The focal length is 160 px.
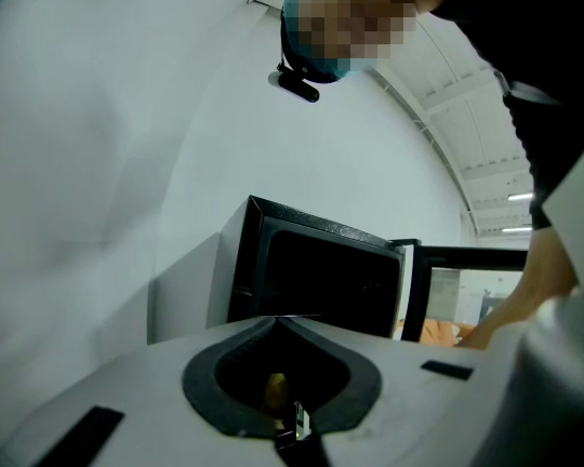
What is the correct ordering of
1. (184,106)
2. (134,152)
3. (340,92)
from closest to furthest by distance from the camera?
(134,152)
(184,106)
(340,92)

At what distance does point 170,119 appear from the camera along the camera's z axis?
352 mm

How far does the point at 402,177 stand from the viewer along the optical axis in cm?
104.7

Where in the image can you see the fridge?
[314, 276]

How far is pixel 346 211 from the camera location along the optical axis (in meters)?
0.701

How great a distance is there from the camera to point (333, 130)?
0.710m

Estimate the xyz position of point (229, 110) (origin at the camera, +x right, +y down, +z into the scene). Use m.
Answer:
(-0.206, -0.431, 0.461)

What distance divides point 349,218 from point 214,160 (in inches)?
22.86

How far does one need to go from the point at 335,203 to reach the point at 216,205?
0.464 meters

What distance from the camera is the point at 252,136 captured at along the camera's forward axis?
50.0cm

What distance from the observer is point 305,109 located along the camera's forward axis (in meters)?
0.635

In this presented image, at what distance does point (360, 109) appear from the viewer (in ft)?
2.873

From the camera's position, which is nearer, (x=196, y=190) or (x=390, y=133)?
(x=196, y=190)

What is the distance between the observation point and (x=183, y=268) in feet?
1.238

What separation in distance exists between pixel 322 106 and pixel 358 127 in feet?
0.869

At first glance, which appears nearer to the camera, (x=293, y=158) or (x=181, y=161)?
(x=181, y=161)

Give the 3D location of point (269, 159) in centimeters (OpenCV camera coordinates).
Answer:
(-7.3, -25.6, 52.8)

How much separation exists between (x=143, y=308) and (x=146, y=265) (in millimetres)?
125
